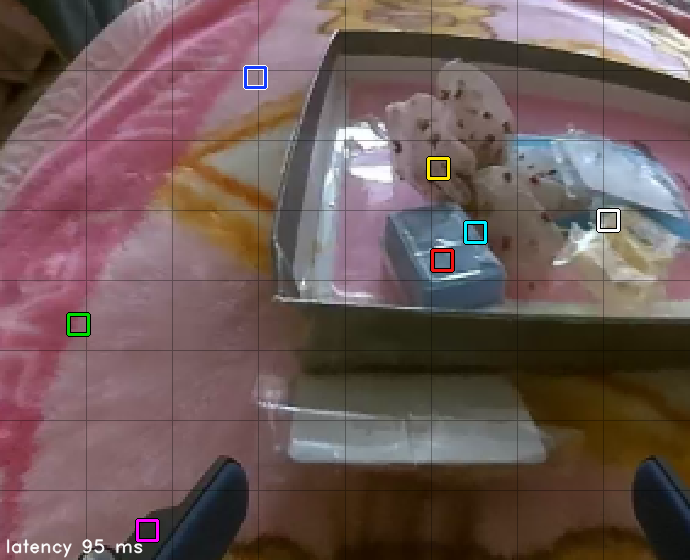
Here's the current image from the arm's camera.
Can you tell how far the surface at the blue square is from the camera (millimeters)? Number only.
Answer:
323
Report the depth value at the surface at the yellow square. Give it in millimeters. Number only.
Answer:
173
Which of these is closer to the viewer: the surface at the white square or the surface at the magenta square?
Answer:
surface at the magenta square
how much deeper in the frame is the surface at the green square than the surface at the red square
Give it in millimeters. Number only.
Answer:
28
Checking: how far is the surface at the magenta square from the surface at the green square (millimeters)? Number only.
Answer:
130
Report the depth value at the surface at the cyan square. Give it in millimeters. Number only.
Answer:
162
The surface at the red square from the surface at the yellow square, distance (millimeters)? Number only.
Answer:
41
